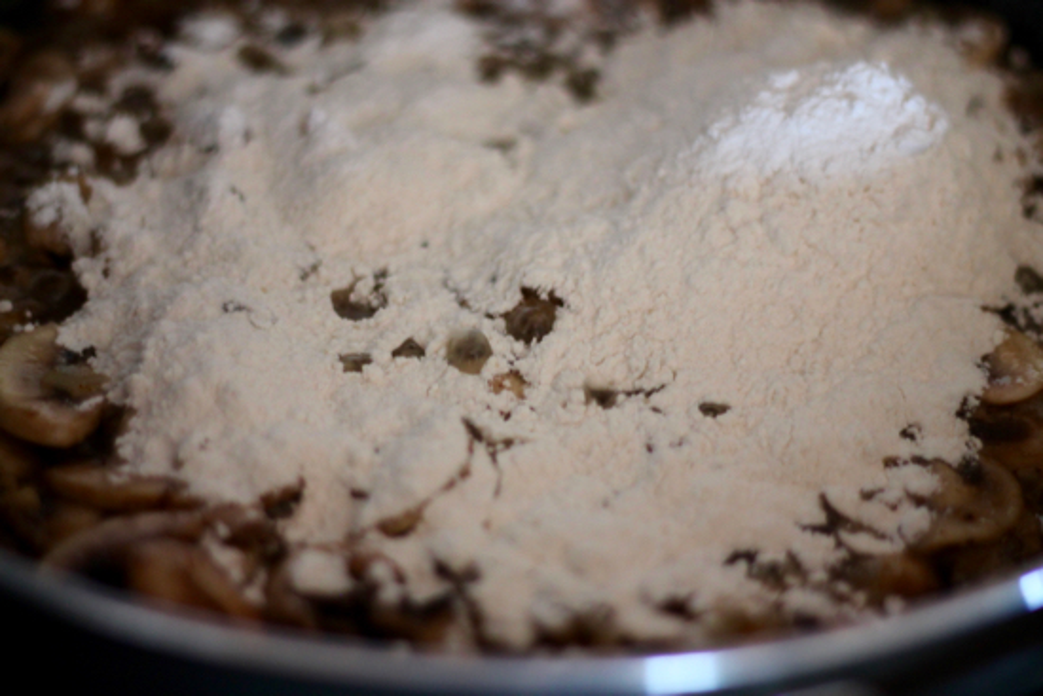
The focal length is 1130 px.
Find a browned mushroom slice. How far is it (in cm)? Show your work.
Location: (122, 537)
Edges: (42, 562), (205, 514)
Apparent size = √((205 - 42)² + (562 - 514)²) = 170 px
Physical size ≈ 3.5 cm
Distance from the camera = focal length × physical size / apparent size = 1130 × 3.5 / 170 = 23.3 cm
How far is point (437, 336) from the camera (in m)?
0.282
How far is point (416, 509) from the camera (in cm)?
24.7
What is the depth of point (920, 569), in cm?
24.3
